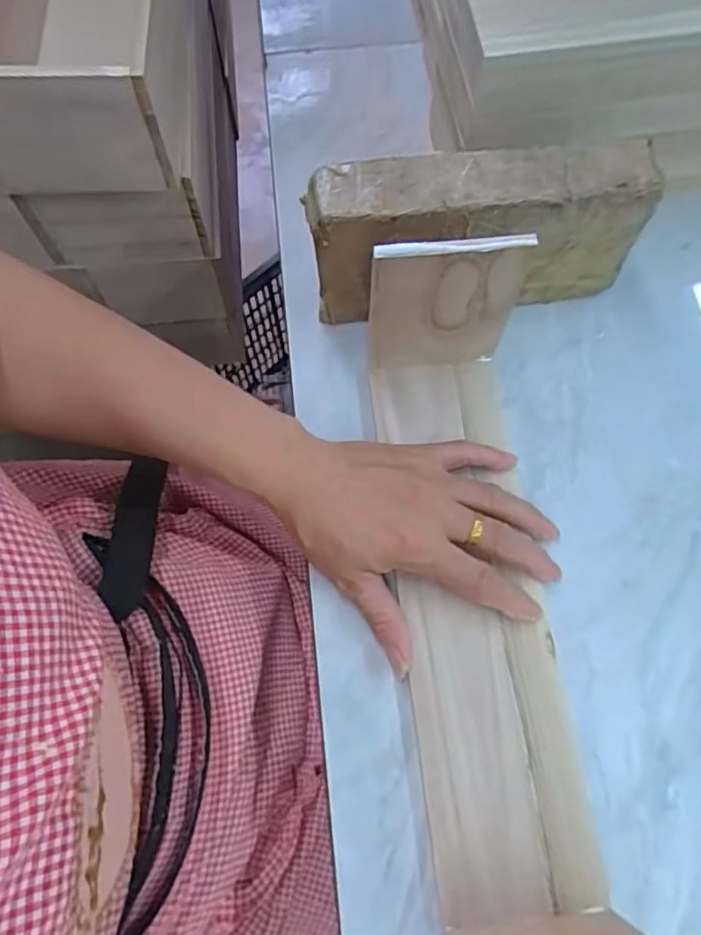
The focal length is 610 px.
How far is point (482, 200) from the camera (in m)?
0.377
